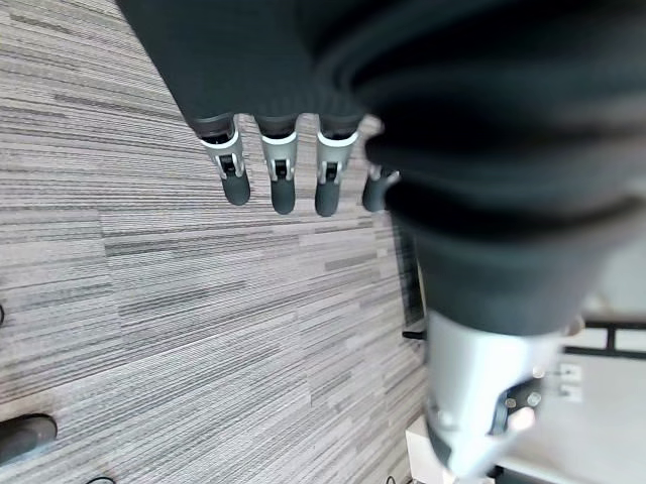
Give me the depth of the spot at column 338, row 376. 41.1 inches.
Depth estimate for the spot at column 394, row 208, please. 3.3 inches.
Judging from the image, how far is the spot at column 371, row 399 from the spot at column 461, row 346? 46.3 inches.
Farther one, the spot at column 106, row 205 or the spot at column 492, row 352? The spot at column 106, row 205.
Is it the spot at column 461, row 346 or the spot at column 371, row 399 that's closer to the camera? The spot at column 461, row 346.
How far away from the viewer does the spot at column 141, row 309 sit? 24.7 inches.
